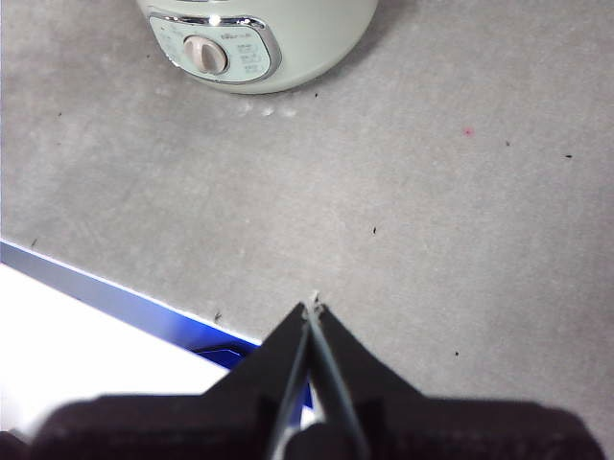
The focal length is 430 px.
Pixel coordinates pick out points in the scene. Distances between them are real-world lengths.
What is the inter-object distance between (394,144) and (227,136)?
0.561ft

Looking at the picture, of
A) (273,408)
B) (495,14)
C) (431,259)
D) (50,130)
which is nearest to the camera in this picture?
(273,408)

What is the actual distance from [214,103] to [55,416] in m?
0.45

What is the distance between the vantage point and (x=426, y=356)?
348 mm

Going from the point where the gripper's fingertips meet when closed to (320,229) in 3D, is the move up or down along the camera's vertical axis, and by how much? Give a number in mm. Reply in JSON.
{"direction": "up", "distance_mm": 25}

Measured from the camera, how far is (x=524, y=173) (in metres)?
0.39

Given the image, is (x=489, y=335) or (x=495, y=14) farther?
(x=495, y=14)

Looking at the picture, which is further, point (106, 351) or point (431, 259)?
point (106, 351)

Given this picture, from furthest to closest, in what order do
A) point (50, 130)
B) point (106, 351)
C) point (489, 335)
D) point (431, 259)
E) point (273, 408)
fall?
1. point (50, 130)
2. point (106, 351)
3. point (431, 259)
4. point (489, 335)
5. point (273, 408)

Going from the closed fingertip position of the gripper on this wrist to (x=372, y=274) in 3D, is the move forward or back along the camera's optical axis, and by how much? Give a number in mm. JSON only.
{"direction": "forward", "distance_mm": 243}

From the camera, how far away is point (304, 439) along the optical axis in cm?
7.8

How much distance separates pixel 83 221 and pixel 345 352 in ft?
1.37

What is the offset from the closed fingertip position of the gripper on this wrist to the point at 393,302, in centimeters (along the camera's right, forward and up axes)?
(6.7, 23.2, -3.7)

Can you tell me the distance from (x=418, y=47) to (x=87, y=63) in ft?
1.25

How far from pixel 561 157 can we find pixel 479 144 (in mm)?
71

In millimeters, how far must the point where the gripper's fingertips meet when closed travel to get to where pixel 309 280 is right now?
251

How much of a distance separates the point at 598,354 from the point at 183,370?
335 millimetres

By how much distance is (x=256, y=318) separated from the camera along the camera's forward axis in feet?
1.24

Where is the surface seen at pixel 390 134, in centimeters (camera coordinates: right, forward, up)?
(7.4, 42.3, 9.2)

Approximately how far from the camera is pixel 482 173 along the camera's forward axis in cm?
39.4

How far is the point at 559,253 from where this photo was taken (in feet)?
1.18

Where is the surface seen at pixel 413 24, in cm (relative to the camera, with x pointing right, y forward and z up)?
(10.5, 46.4, 21.8)

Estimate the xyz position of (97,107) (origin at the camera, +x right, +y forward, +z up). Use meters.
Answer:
(-0.243, 0.486, 0.135)

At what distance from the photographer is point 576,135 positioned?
0.39 m

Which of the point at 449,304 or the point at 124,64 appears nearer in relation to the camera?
the point at 449,304

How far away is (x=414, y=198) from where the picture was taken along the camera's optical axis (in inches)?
15.57

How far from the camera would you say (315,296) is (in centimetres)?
37.7
